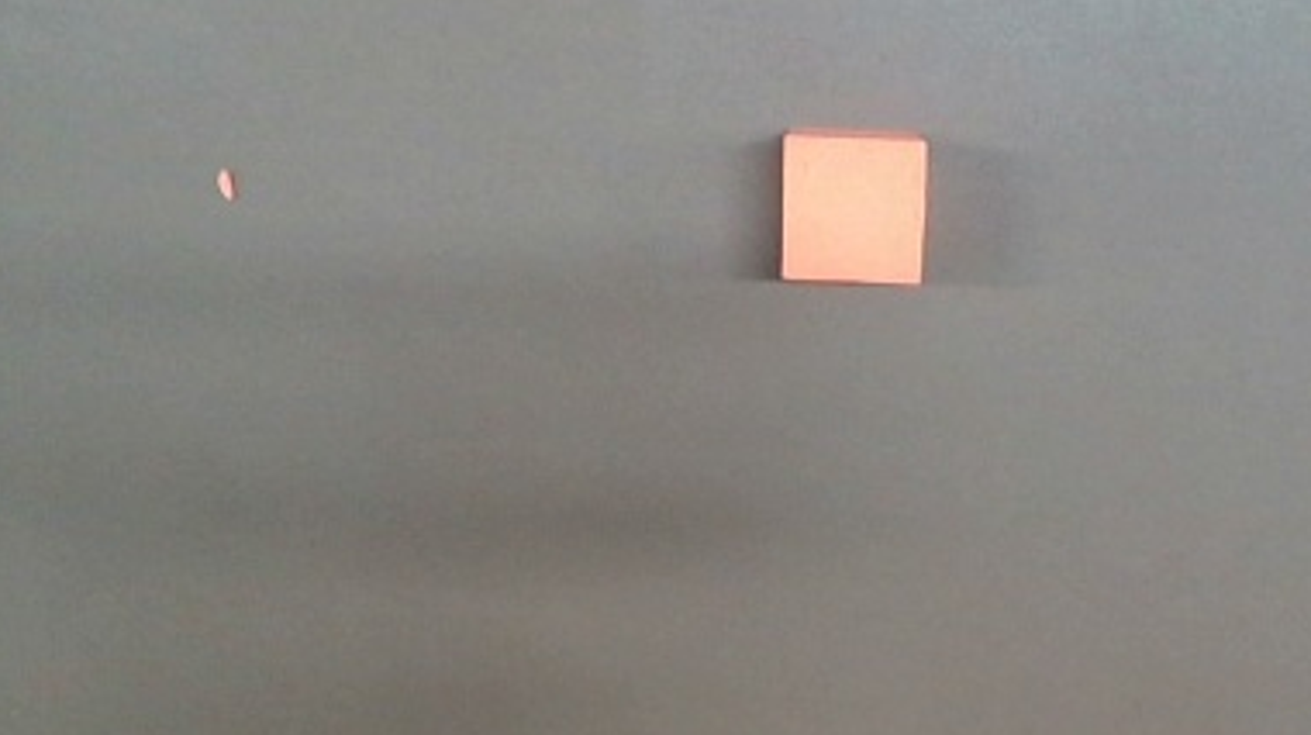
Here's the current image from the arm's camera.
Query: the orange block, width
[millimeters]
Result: approx. 61 millimeters
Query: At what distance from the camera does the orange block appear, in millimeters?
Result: approx. 570 millimeters
